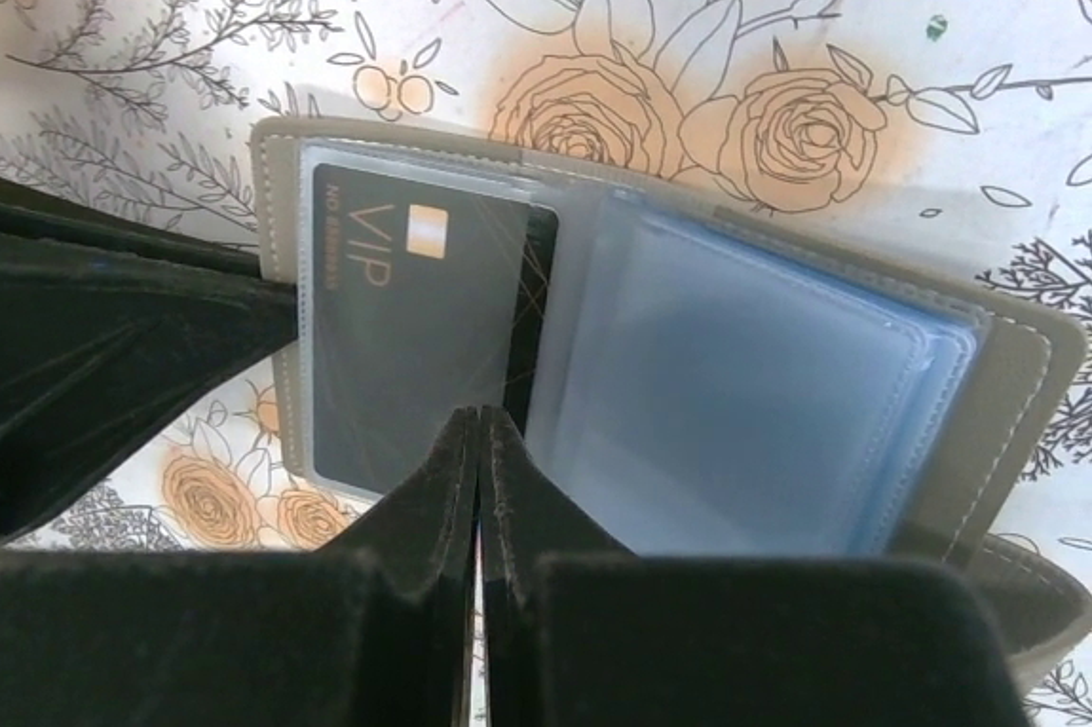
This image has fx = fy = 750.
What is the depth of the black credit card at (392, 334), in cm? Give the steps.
Actual span ≈ 5.3 cm
Endpoints: (310, 321), (537, 359)
Span in the image = sqrt((537 - 310)^2 + (359 - 321)^2) = 230 px
Depth = focal length * actual span / span in the image = 750 * 5.3 / 230 = 17.3 cm
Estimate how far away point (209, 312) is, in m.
0.160
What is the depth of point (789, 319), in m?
0.122
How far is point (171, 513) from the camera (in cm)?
25.5
